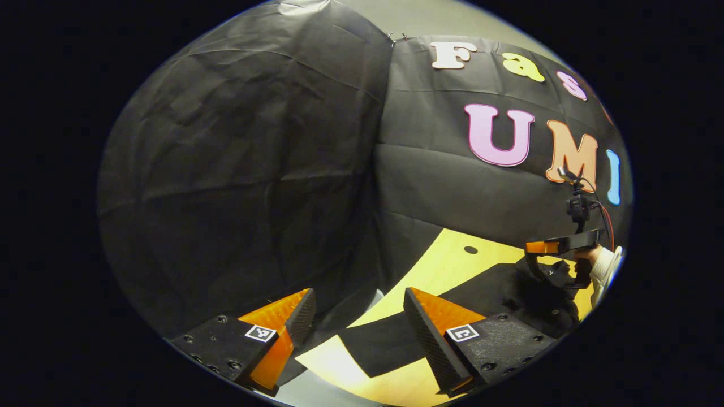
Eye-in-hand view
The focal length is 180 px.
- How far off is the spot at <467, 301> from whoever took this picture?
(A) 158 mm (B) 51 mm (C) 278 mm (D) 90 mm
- C
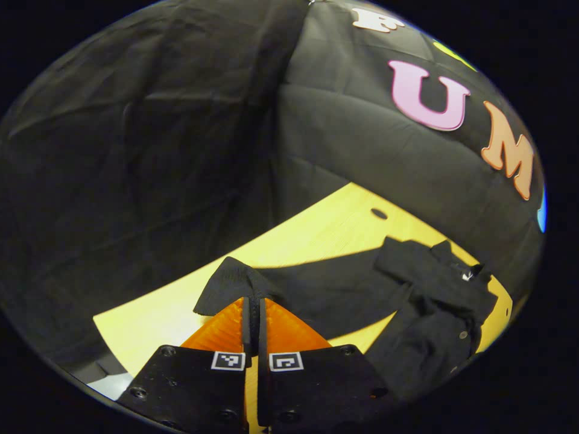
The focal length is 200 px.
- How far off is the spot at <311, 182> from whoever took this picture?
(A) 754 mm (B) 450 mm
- A
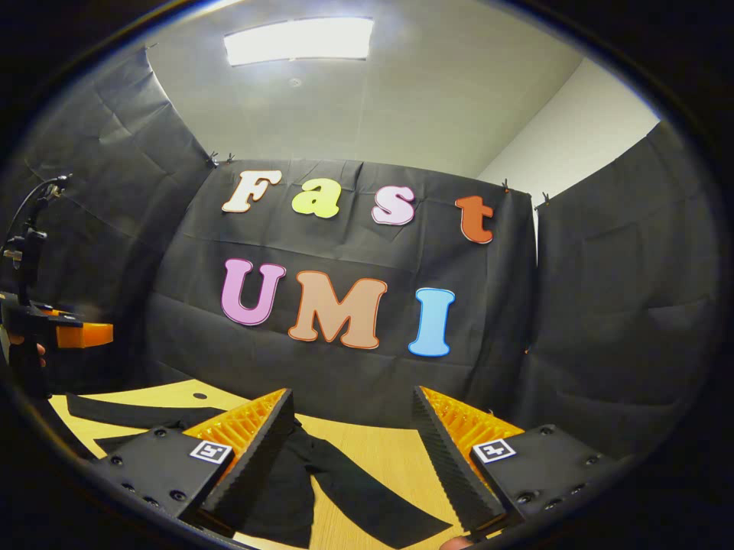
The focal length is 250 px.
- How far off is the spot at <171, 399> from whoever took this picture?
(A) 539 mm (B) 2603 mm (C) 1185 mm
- A
